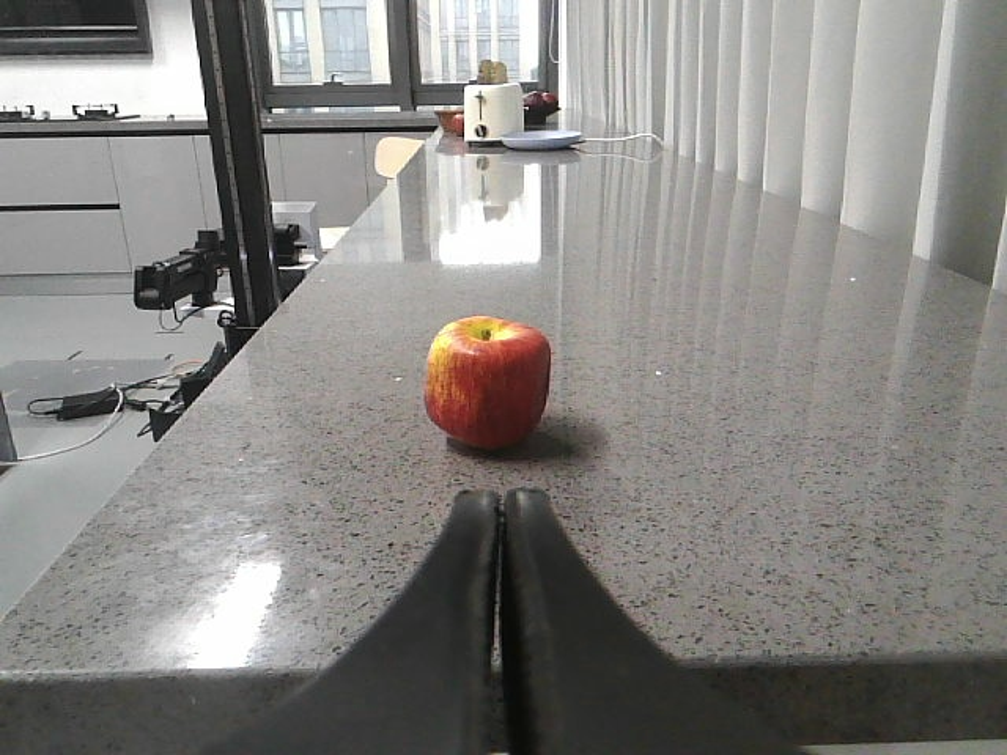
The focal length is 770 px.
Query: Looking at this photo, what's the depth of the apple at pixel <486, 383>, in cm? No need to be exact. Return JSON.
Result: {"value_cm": 41}
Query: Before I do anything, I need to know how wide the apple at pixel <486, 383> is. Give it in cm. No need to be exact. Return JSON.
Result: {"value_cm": 7}
